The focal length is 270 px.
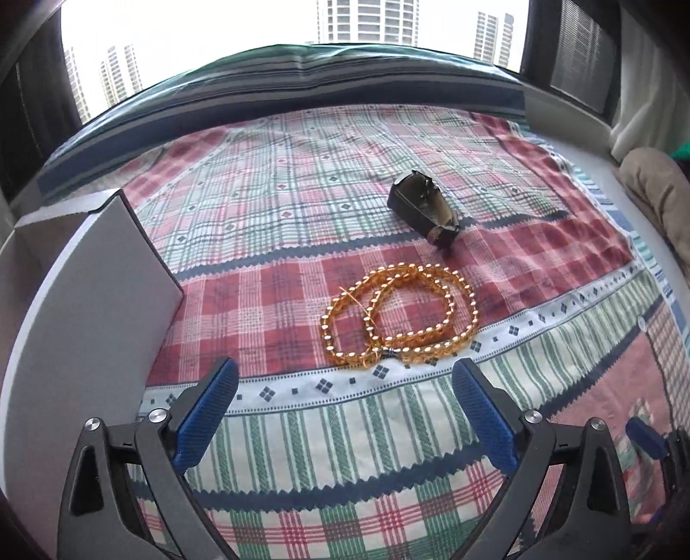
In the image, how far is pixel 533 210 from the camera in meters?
0.235

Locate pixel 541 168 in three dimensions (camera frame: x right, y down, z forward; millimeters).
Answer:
(312, -185, 304)

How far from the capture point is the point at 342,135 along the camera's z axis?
1.057ft

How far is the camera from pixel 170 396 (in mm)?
130

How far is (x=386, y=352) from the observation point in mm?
149

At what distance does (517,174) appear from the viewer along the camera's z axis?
283mm

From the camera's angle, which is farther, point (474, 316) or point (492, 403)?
point (474, 316)

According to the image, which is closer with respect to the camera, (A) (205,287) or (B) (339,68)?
(A) (205,287)

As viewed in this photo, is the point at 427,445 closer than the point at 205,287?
Yes

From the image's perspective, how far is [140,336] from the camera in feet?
0.432

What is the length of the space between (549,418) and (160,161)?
0.556 m

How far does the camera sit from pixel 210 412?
0.079 m

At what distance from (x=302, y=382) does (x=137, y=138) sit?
0.522 meters

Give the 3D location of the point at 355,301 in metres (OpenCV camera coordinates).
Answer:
(0.008, 0.010, 0.171)

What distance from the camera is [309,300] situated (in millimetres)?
173

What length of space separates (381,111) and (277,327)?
39.5cm

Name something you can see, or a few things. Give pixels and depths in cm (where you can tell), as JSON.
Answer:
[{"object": "patchwork cloth", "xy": [302, 431], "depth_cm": 12.4}, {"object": "dark watch", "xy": [425, 211], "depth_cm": 20.2}, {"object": "white box", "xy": [86, 302]}, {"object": "golden bead necklace", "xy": [399, 317]}]

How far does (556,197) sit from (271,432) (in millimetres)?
400
